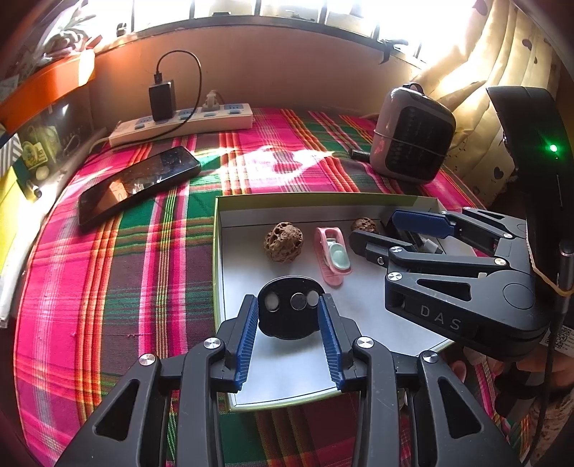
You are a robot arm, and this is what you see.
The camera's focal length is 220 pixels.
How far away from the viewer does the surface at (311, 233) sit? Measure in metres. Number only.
0.195

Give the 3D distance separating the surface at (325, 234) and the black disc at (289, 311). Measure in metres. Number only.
0.072

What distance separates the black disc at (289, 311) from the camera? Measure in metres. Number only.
0.129

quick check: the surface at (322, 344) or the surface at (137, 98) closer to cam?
surface at (322, 344)

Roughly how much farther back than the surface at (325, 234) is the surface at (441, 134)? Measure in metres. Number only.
0.042

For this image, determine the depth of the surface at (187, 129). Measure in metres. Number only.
0.291

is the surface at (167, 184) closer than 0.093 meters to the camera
No.

